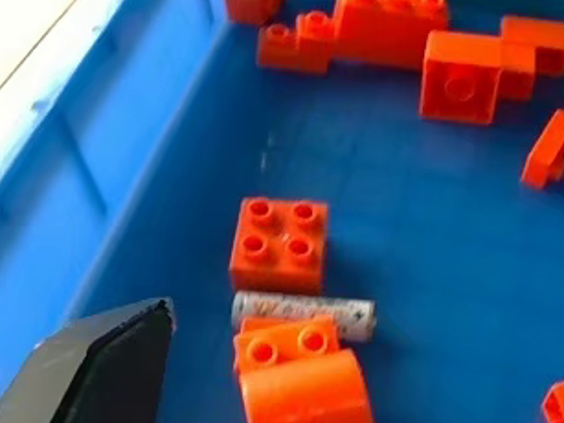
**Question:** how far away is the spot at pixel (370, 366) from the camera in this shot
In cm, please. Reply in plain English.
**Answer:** The camera is separated from the spot at pixel (370, 366) by 22 cm.

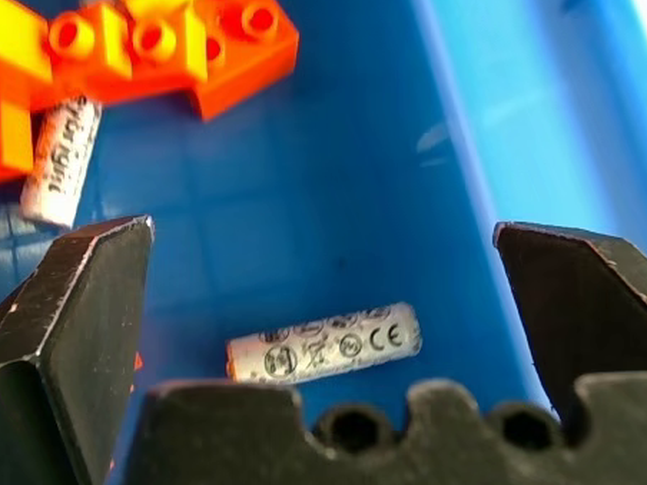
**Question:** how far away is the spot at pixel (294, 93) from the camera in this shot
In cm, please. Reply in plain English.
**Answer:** The camera is separated from the spot at pixel (294, 93) by 16 cm.

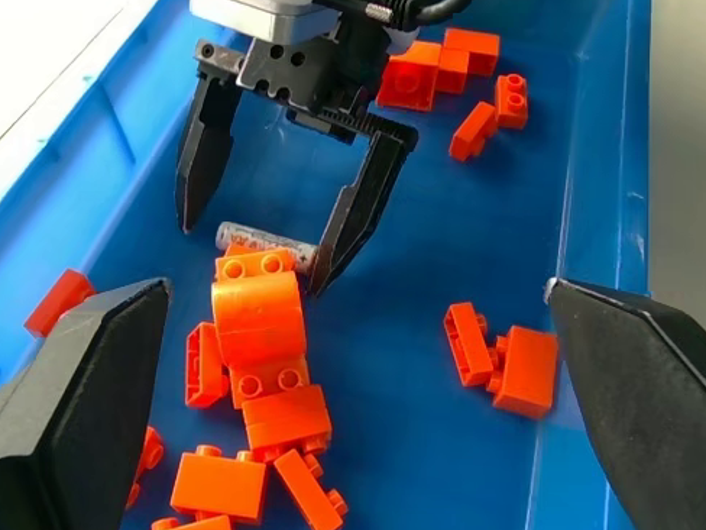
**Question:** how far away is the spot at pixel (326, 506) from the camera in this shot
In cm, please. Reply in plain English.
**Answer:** The camera is separated from the spot at pixel (326, 506) by 18 cm.

